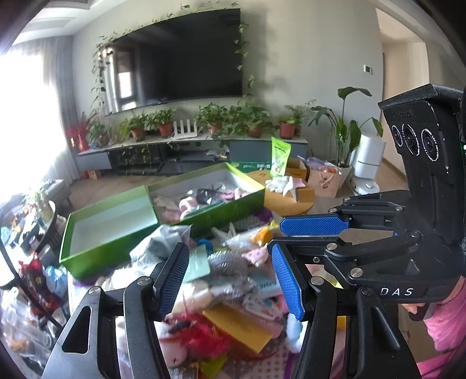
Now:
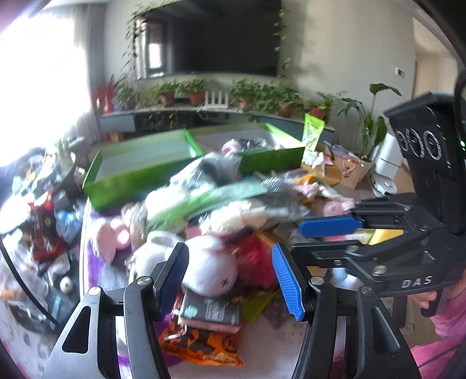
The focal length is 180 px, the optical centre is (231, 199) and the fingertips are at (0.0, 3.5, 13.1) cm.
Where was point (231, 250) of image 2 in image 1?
[175, 338]
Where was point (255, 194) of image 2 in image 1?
[199, 276]
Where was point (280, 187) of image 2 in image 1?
[226, 260]
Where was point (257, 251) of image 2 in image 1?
[197, 337]
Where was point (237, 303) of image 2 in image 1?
[193, 368]
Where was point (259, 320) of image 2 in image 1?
[219, 375]
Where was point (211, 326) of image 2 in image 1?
out of view
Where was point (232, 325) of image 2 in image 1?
out of view
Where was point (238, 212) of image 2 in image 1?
[181, 298]
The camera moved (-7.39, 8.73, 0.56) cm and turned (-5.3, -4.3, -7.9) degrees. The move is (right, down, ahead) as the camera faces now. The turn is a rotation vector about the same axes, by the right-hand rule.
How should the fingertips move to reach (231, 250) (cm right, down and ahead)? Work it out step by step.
Same point in image 1: (175, 338)
Lens distortion: too large to triangulate
Depth by eye ≈ 17.2 cm
Right of the camera ≈ -0.1 cm
Down from the camera ≈ 5.1 cm
Offset = (right, down, depth) - fingertips = (-0.1, 5.1, 17.2) - (0.0, 3.5, 13.1) = (-0.1, 1.6, 4.1) cm
Between the fingers? no
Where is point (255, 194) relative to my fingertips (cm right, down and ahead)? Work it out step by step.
Same point in image 1: (199, 276)
Lens distortion: too large to triangulate
Depth by eye ≈ 24.3 cm
Right of the camera = (x - centre x) × depth / focal length = (255 - 231) × 24.3 / 180 = 3.2 cm
Down from the camera = (y - centre y) × depth / focal length = (194 - 199) × 24.3 / 180 = -0.7 cm
Offset = (right, down, depth) - fingertips = (3.2, -0.7, 24.3) - (0.0, 3.5, 13.1) = (3.2, -4.2, 11.2) cm
Between the fingers? no
